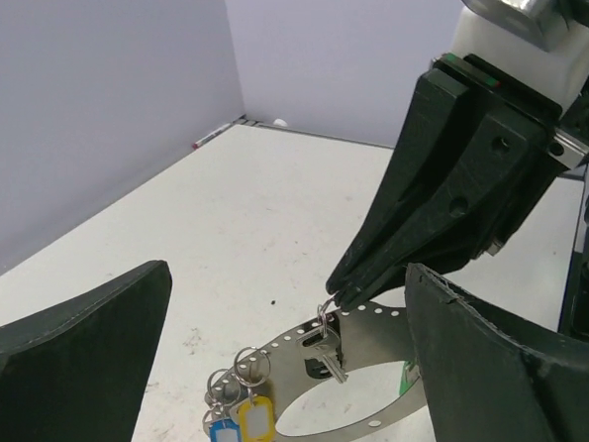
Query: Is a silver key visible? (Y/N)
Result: Y.
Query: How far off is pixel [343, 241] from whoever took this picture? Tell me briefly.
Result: 24.2 inches from the camera.
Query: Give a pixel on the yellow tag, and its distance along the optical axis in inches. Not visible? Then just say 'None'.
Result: [254, 420], 10.2 inches
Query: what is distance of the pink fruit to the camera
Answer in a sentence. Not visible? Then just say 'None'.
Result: None
